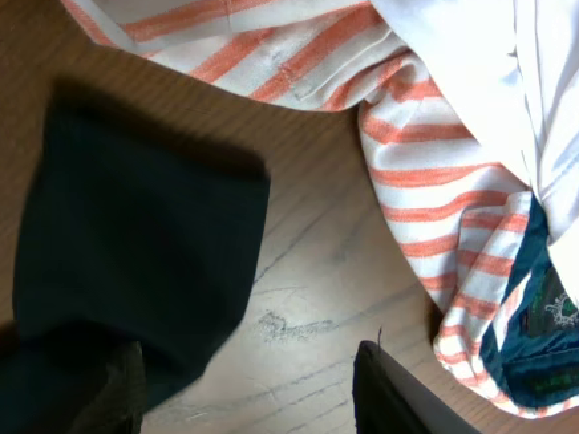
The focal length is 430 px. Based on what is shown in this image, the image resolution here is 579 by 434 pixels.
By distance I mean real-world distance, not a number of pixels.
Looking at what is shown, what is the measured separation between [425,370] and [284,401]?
8.5cm

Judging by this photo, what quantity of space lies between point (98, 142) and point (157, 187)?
32 millimetres

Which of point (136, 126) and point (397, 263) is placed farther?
point (397, 263)

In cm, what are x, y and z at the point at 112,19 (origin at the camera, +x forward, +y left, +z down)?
(13.4, 5.7, -6.4)

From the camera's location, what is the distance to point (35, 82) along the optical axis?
16.6 cm

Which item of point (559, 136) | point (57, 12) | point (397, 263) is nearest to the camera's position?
point (57, 12)

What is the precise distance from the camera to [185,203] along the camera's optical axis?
0.643ft

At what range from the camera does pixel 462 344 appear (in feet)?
0.758

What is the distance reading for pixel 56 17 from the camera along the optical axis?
0.160 m

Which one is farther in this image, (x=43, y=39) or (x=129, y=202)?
(x=129, y=202)

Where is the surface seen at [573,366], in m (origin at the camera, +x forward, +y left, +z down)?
(0.272, -0.169, 0.090)

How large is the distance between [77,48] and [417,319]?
216 millimetres

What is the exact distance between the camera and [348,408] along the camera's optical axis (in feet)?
0.853

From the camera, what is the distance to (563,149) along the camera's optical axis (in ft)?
0.632

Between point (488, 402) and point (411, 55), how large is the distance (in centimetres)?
22.6

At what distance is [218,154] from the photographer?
0.192m

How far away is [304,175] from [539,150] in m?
0.102

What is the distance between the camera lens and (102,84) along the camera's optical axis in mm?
172

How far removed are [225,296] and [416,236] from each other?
3.93 inches

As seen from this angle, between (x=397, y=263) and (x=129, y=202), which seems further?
(x=397, y=263)

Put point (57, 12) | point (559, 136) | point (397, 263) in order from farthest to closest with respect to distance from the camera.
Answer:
point (397, 263) → point (559, 136) → point (57, 12)

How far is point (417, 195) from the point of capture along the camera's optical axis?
20.8cm

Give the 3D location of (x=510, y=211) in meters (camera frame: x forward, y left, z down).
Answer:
(0.212, -0.103, -0.002)
